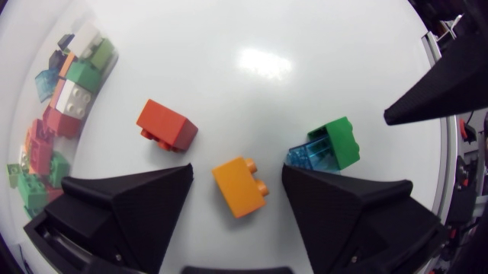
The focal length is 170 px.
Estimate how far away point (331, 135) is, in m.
0.10
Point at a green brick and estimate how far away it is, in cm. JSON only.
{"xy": [340, 142], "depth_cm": 9.5}
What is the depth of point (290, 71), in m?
0.14
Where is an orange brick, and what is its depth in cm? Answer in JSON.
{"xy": [240, 186], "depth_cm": 8.8}
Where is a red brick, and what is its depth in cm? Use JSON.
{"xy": [165, 126], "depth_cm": 9.7}
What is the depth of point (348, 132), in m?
0.10
